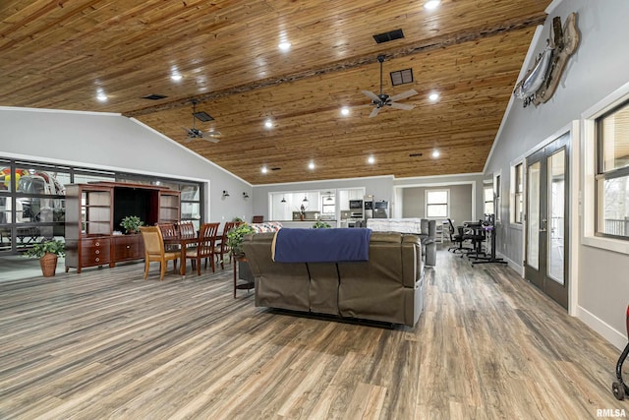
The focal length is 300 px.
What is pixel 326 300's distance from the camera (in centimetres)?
298

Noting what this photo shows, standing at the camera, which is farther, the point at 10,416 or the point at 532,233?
the point at 532,233

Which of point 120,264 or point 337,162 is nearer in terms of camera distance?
point 120,264

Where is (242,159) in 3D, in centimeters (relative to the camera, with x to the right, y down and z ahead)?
(-236, -164, 970)

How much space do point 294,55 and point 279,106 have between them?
6.76ft

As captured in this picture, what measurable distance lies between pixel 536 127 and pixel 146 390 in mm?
5680

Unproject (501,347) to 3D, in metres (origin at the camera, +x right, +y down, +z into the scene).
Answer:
(1.53, 1.13, 2.43)

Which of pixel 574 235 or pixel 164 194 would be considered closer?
pixel 574 235

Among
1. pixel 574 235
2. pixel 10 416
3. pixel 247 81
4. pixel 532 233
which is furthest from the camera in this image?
pixel 247 81

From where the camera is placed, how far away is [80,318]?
10.6 feet

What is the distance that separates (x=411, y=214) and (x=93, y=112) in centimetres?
1159

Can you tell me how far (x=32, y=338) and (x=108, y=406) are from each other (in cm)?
167

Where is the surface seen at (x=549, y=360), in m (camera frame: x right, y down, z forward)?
(1.76, 1.12, 2.22)

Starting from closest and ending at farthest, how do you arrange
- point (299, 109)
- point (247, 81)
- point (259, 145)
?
point (247, 81) → point (299, 109) → point (259, 145)

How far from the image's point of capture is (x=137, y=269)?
623 cm

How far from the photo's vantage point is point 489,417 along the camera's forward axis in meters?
1.59

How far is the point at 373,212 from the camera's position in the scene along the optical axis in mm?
10273

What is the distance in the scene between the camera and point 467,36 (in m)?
4.34

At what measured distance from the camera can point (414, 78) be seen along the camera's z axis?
5.40 metres

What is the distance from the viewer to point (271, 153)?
9.14m

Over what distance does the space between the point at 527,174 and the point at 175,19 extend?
559 centimetres

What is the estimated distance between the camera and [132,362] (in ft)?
7.38

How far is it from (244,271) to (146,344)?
200 cm
